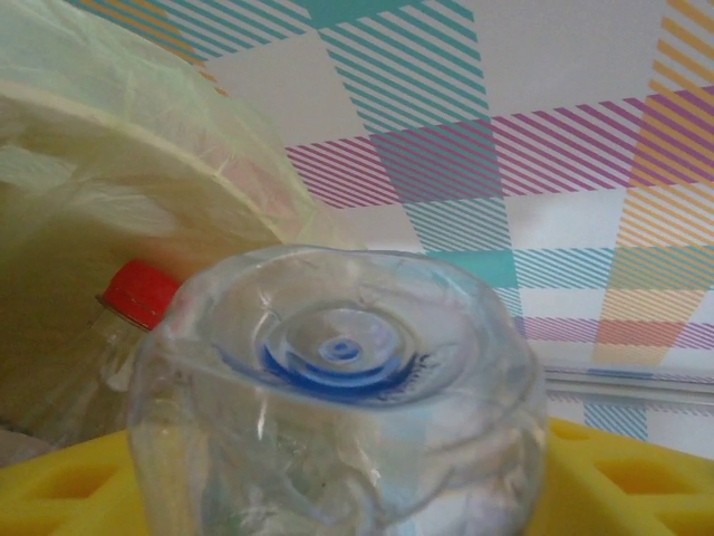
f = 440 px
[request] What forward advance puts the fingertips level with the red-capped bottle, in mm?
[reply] The red-capped bottle is 65 millimetres ahead.
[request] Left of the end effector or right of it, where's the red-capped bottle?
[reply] Left, judging by the image.
